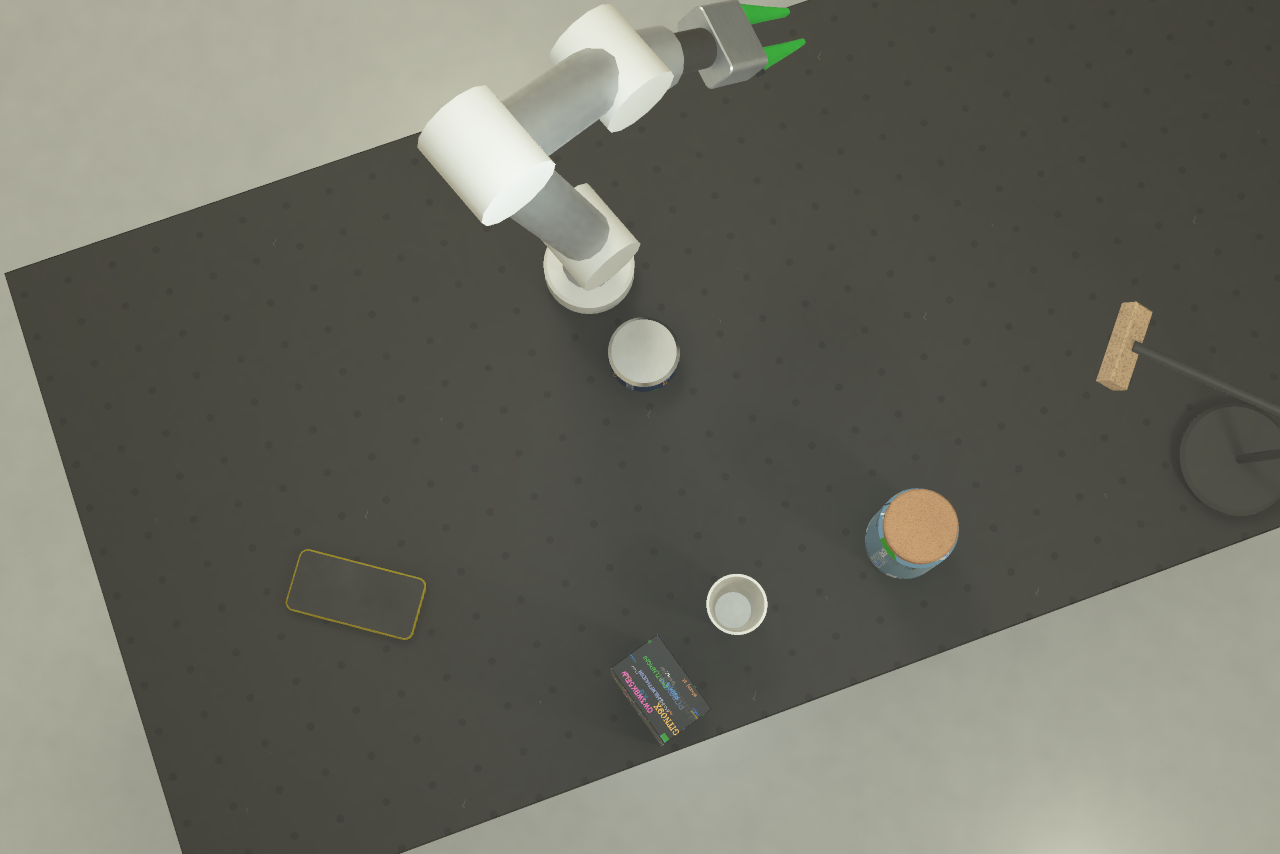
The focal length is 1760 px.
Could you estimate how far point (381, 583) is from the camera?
6.727 ft

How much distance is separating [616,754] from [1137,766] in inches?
44.62

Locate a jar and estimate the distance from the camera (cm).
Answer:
(912, 533), 193.7 cm

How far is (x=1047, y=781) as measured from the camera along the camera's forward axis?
278.9cm

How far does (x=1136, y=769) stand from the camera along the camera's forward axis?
2.793 m

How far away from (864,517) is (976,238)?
372 mm

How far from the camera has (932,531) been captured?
1.938m

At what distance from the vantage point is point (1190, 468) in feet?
6.804

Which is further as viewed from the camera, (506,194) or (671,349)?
(671,349)

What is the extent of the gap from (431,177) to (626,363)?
0.341 metres

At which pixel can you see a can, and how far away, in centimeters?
(643, 354), 207.8 centimeters

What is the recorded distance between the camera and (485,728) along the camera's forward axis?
202.7 cm

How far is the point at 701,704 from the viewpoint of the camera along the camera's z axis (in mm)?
1871

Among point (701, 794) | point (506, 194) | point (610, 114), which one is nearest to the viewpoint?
point (506, 194)

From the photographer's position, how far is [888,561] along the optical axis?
1.983 meters

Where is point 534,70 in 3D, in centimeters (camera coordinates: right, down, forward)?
(-18.0, -60.8, 301.1)

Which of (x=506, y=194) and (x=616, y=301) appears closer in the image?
(x=506, y=194)

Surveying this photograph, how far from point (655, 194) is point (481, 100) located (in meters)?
0.653

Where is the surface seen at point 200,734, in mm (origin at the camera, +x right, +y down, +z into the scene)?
(-504, 353, 2024)
